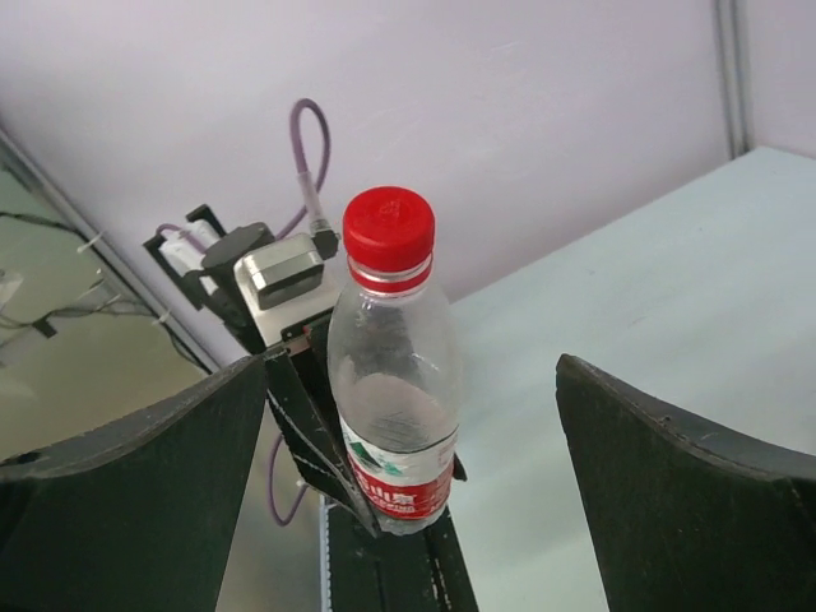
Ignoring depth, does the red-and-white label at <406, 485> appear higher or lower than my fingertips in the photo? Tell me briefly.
In the photo, the red-and-white label at <406, 485> appears lower than the fingertips.

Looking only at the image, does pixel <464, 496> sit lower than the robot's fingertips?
Yes.

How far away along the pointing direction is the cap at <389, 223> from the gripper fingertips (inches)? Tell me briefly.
The remaining forward travel before the fingers are even with the cap at <389, 223> is 1.8in.

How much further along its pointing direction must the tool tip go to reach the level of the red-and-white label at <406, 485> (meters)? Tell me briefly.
To be level with the red-and-white label at <406, 485>, the gripper must still advance 0.008m.

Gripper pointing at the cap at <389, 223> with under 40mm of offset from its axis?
Yes.

